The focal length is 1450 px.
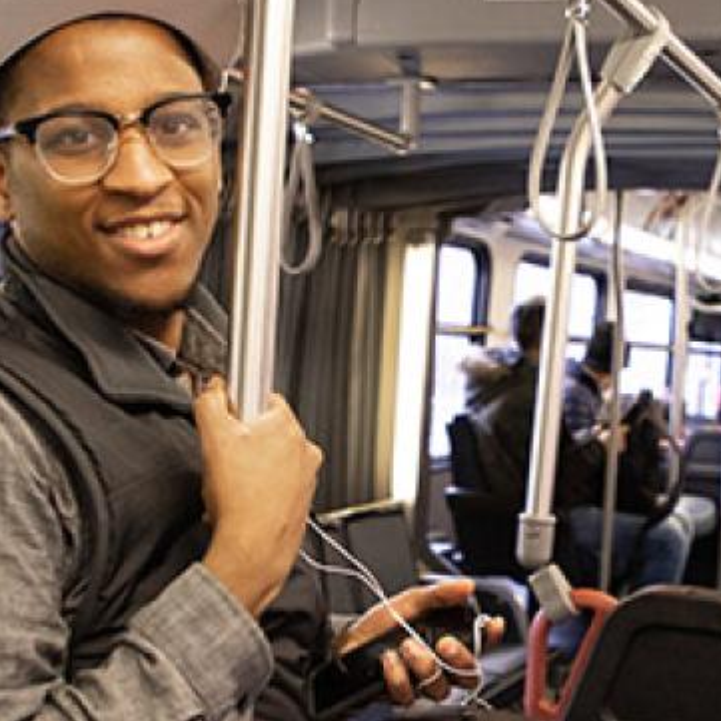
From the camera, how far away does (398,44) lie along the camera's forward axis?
361 cm

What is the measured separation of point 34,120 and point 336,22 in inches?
102

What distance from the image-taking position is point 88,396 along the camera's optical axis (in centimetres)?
111

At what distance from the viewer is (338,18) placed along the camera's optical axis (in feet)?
12.0

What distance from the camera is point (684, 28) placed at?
3.34 m

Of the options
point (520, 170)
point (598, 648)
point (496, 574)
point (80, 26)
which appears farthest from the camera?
point (496, 574)

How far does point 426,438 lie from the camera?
5776mm

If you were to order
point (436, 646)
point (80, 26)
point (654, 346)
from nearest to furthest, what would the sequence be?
point (80, 26)
point (436, 646)
point (654, 346)

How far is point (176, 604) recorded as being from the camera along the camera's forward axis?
101 cm

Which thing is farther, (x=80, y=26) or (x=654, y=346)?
(x=654, y=346)

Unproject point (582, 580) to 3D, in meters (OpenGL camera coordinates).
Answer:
(0.91, -0.91, -6.00)

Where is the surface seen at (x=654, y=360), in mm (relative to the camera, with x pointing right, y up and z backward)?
(2216, -5, -11132)

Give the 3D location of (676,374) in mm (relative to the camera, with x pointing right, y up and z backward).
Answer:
(1290, -60, -6030)

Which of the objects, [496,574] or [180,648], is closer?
[180,648]

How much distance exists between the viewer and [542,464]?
2474mm

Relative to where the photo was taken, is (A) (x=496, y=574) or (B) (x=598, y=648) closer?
(B) (x=598, y=648)

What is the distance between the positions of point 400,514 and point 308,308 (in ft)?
2.80

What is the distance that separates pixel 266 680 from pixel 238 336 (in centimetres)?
26

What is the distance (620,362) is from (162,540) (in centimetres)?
352

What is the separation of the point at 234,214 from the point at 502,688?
4106 mm

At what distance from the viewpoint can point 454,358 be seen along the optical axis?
8604 mm

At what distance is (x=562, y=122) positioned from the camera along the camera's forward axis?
4405mm

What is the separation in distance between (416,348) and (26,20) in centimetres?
460
